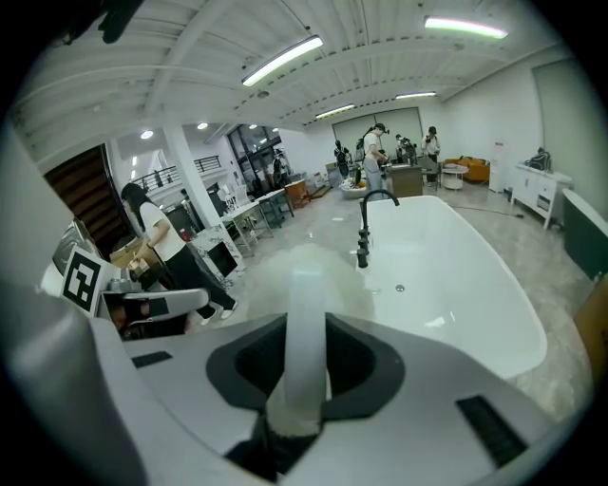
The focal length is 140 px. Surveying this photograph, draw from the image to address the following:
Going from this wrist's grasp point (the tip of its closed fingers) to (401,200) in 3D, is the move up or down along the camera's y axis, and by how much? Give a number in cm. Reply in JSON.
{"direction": "up", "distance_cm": 47.6}

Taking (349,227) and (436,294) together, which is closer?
(436,294)

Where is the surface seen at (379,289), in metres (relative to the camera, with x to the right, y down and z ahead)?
(0.548, 0.346, 0.997)

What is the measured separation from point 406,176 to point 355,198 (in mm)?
1710

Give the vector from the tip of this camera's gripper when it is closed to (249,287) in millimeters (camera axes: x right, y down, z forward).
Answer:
(-727, 489, 1600)

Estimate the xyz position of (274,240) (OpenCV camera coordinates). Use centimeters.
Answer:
(-64.2, -7.4, 273.0)

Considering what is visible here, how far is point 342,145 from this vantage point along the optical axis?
16.158ft

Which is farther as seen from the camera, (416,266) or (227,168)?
(227,168)

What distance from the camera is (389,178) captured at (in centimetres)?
216.6

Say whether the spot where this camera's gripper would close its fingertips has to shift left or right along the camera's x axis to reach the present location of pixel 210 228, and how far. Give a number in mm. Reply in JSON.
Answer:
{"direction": "left", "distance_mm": 1265}

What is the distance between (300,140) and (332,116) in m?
1.619

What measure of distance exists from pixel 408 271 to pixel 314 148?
20.051 ft

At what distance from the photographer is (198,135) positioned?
5386mm

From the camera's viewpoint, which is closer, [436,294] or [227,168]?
[436,294]

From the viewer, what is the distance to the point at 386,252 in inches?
51.28

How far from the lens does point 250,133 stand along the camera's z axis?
19.600ft

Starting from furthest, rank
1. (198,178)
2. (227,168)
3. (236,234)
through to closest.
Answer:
(227,168), (236,234), (198,178)

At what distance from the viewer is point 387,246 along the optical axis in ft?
4.454

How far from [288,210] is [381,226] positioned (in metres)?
2.832

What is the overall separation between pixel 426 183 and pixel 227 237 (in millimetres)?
4546

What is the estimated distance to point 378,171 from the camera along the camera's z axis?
217.2 centimetres

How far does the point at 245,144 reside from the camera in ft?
20.849

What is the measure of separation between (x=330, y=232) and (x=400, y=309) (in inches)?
65.36

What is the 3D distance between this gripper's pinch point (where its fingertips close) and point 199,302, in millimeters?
134

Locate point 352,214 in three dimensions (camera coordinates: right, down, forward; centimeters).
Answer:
(88.3, -59.0, 267.3)

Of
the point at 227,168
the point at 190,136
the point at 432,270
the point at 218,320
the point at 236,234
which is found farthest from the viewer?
the point at 227,168

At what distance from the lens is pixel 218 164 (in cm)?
712.4
